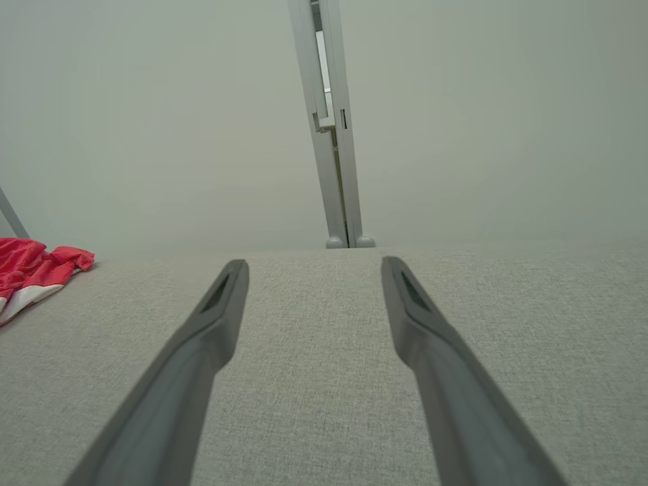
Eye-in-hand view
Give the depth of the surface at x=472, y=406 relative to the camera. Approximately 6.5 centimeters.
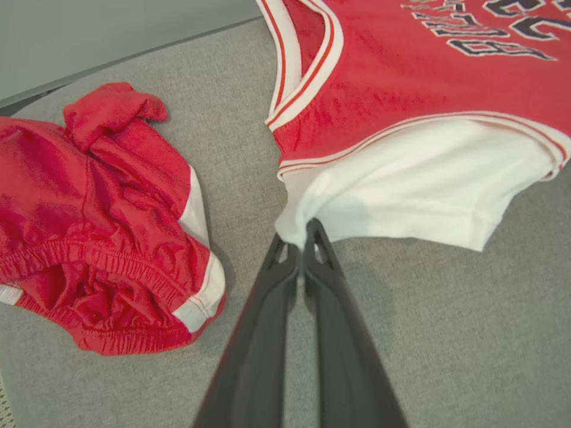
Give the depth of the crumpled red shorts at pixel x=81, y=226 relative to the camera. Approximately 21.0 centimeters.
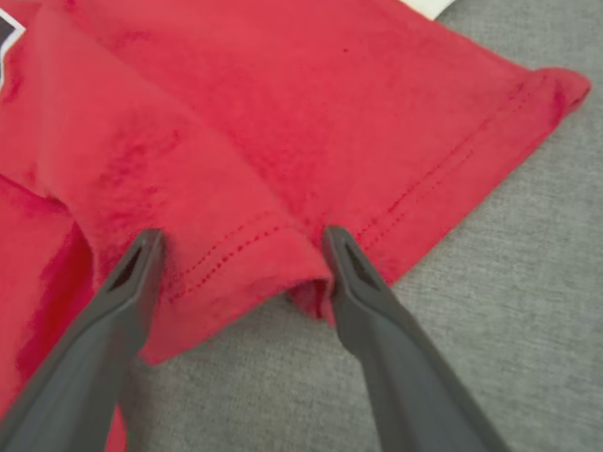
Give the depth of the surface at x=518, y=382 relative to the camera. Approximately 12.4 centimeters.
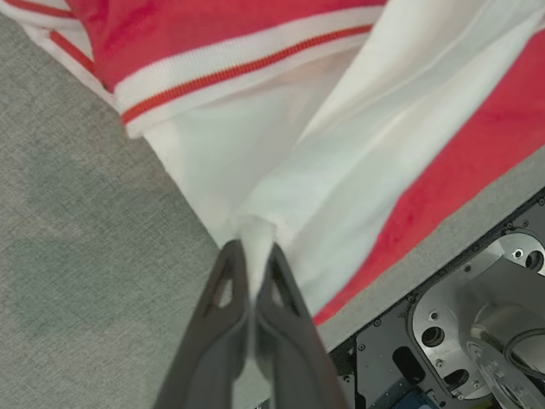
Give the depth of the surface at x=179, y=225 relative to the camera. Approximately 17.6 centimeters.
